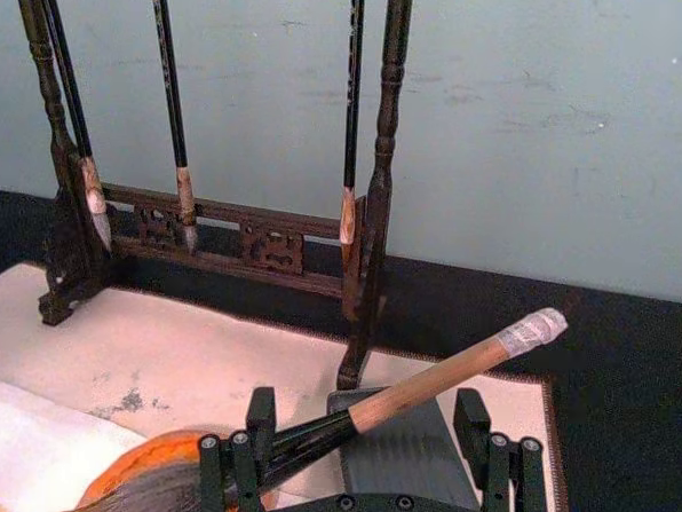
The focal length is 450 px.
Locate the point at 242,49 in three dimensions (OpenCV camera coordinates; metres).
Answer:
(-0.095, -0.199, 0.434)

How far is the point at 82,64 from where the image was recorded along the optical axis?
494 millimetres

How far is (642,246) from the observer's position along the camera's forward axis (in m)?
0.41

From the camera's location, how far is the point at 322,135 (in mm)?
452

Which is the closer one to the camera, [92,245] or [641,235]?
[92,245]

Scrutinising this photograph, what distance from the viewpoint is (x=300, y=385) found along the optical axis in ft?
1.05

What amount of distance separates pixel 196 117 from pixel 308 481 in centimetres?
38.5

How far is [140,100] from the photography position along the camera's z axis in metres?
0.49

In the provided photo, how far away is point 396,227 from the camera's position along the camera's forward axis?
0.47 m

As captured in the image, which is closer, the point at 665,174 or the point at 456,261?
the point at 665,174

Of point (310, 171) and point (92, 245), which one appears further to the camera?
point (310, 171)

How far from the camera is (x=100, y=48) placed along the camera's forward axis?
479mm

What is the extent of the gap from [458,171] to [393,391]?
267mm

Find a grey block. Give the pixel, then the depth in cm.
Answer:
(394,447), 21.9 cm

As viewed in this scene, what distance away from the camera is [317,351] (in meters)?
0.35

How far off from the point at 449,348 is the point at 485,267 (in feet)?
0.46

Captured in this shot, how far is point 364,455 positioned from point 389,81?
196 millimetres

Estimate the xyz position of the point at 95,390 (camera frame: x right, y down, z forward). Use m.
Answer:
(-0.170, 0.093, 0.311)

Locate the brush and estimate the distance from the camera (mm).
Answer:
[439,379], 220 mm
